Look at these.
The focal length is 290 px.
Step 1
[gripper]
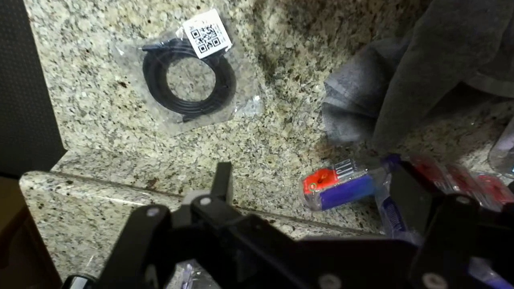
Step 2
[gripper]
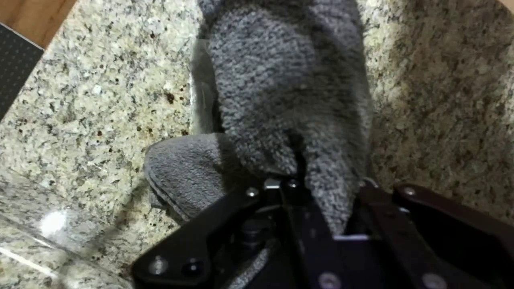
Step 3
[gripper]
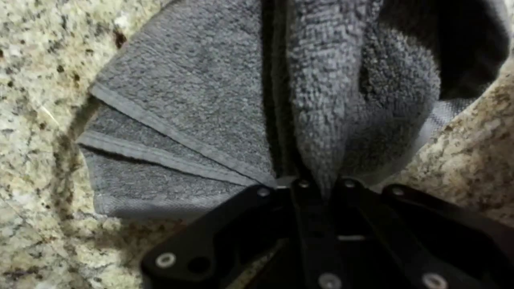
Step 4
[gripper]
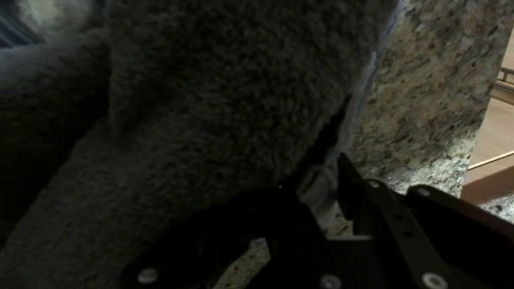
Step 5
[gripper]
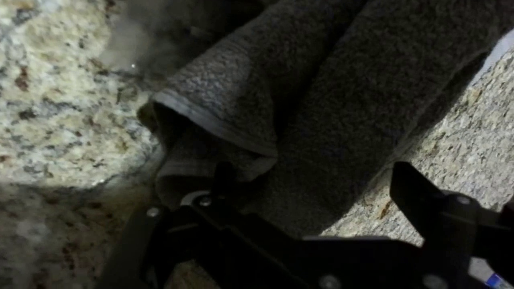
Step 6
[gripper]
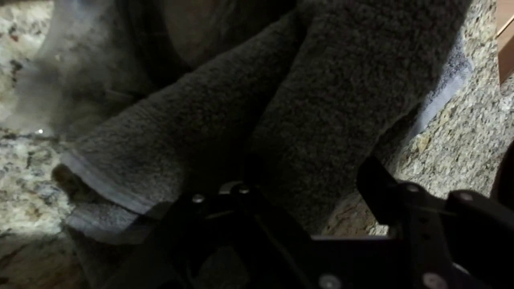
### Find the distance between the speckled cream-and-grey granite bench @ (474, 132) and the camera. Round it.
38 cm

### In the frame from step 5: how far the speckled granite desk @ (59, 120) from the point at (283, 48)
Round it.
12 cm

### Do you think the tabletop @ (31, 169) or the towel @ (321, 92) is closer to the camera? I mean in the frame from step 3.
The towel

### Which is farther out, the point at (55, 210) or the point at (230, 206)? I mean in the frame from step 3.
The point at (55, 210)

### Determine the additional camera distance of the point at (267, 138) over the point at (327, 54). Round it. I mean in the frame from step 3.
5 cm

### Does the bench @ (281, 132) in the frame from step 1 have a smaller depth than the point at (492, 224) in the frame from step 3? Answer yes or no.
No

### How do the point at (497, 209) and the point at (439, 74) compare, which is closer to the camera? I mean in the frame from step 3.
The point at (439, 74)

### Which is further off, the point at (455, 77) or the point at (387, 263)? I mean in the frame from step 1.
The point at (455, 77)

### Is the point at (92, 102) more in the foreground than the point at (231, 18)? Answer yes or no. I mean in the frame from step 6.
Yes

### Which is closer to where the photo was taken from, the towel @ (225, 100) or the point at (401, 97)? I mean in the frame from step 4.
The towel @ (225, 100)

